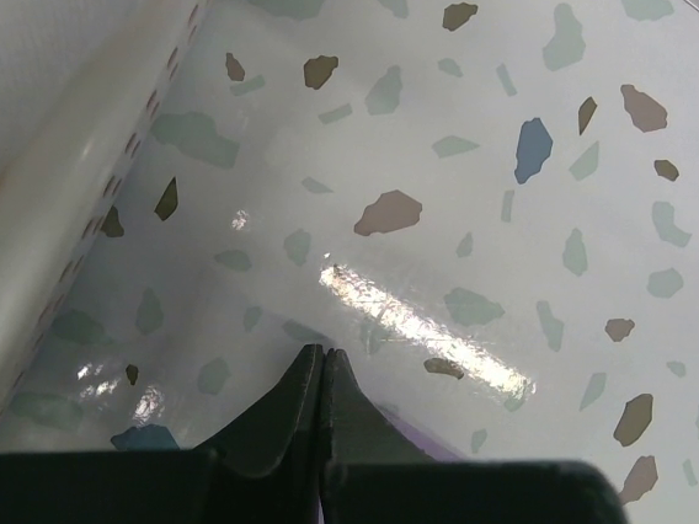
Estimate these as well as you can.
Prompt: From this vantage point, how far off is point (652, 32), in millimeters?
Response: 164

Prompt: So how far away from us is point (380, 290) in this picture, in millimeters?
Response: 154

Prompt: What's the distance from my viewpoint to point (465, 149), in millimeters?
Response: 157

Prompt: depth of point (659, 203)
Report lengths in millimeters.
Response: 167

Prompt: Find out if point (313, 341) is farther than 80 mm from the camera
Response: yes

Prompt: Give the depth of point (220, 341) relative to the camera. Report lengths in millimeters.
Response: 148

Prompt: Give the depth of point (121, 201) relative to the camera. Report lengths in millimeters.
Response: 143

